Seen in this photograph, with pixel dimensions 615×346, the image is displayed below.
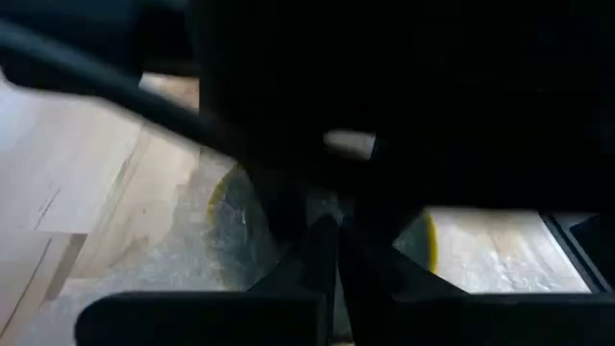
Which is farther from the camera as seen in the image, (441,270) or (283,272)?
(441,270)

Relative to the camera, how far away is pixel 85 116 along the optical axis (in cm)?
27.8

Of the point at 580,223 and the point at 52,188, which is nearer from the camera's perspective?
the point at 52,188

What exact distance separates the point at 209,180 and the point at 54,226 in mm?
104

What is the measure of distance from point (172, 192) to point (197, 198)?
2.0 centimetres

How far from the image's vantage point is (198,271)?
0.640 ft

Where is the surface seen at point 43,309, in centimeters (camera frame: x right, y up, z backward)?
(-14.6, -7.3, -16.8)

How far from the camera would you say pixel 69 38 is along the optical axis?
7.3cm

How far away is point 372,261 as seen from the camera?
7.1cm

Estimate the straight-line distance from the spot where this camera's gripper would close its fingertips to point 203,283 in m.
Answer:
0.119

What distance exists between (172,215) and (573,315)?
227mm

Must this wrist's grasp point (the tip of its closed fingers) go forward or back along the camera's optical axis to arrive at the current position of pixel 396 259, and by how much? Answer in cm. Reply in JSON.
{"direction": "back", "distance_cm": 3.7}

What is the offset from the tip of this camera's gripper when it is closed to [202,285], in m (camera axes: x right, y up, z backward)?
(-0.076, -0.047, -0.079)

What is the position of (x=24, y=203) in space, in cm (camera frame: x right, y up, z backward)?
(-19.6, -1.8, -21.1)

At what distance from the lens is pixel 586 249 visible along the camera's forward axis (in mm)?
254

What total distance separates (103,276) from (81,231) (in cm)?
4.0

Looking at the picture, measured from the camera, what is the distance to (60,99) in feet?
0.950

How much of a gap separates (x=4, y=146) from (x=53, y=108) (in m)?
0.055

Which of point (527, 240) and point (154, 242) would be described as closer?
point (154, 242)

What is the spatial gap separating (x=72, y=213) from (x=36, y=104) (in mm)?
143

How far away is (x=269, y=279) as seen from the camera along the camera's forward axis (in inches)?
2.47

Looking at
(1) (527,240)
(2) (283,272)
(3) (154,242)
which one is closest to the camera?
(2) (283,272)

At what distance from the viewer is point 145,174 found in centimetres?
24.4

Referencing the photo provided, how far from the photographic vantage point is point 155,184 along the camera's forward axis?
0.783 ft

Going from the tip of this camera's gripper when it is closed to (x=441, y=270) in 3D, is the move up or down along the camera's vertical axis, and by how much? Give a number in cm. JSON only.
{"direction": "down", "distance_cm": 4.8}

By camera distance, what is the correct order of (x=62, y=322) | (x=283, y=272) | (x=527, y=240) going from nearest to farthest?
(x=283, y=272)
(x=62, y=322)
(x=527, y=240)

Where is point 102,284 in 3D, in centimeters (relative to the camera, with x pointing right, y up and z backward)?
(-12.3, -6.3, -18.3)
